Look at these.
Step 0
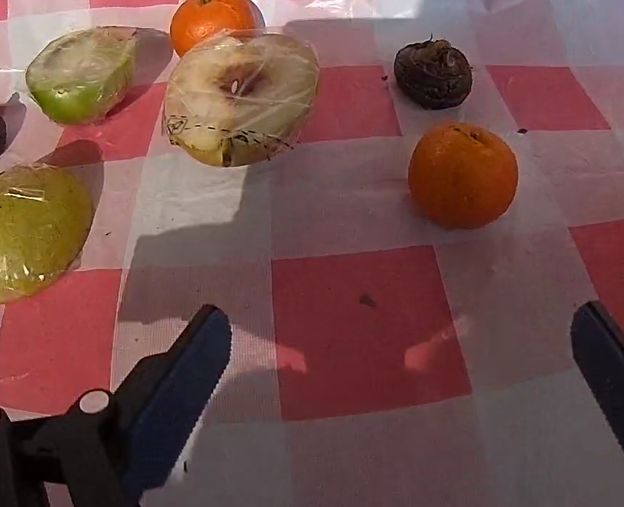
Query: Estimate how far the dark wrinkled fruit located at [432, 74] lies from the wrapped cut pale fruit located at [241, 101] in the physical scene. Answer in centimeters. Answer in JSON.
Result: {"value_cm": 8.6}
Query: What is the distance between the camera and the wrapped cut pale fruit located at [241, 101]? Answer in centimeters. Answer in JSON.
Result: {"value_cm": 15.4}
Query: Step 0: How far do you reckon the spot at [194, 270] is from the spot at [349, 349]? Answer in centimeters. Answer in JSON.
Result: {"value_cm": 6.0}
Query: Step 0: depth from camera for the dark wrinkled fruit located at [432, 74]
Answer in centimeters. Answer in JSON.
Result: {"value_cm": 17.8}
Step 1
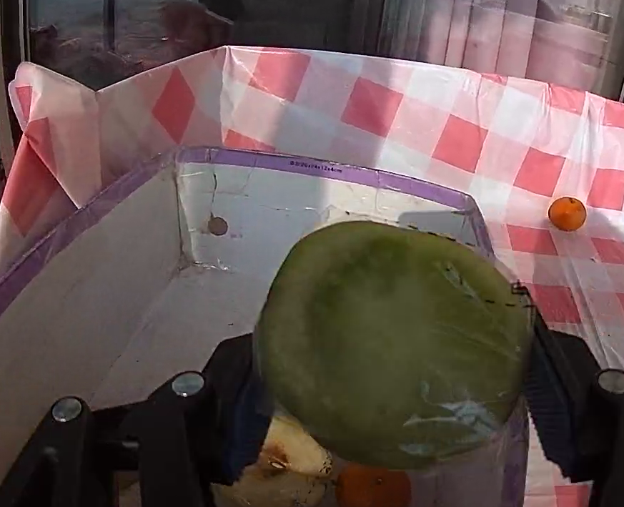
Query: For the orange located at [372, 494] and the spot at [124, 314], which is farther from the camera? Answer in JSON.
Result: {"value": "spot at [124, 314]"}
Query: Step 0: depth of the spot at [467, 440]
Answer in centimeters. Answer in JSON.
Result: {"value_cm": 11.5}
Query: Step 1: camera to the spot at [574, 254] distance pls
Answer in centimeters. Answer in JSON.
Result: {"value_cm": 43.8}
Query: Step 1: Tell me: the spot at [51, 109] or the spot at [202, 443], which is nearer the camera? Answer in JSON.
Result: {"value": "spot at [202, 443]"}
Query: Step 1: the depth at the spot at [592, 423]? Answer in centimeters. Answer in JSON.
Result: {"value_cm": 6.6}
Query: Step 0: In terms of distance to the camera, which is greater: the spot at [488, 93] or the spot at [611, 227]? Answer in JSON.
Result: {"value": "spot at [488, 93]"}
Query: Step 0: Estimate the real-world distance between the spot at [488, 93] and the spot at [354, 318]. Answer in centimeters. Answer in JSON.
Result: {"value_cm": 13.7}
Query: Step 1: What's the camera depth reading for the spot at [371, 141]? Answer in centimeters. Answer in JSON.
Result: {"value_cm": 48.9}
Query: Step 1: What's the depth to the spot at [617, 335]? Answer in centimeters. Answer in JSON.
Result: {"value_cm": 33.2}
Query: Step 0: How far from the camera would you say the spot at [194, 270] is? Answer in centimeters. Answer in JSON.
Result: {"value_cm": 15.3}
